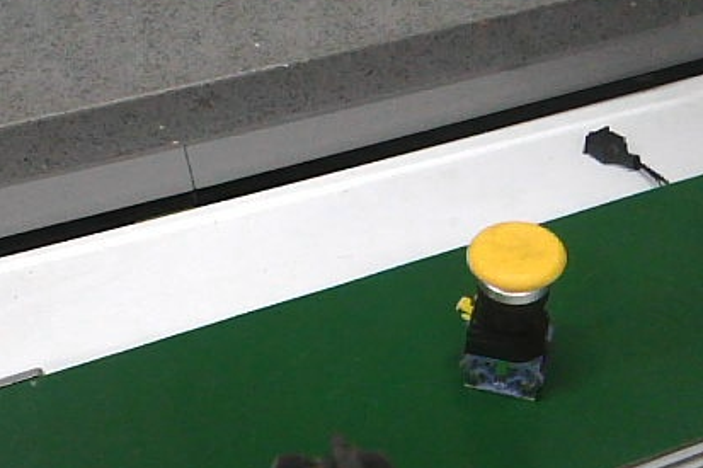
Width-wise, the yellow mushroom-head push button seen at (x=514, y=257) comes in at 3.2 cm.
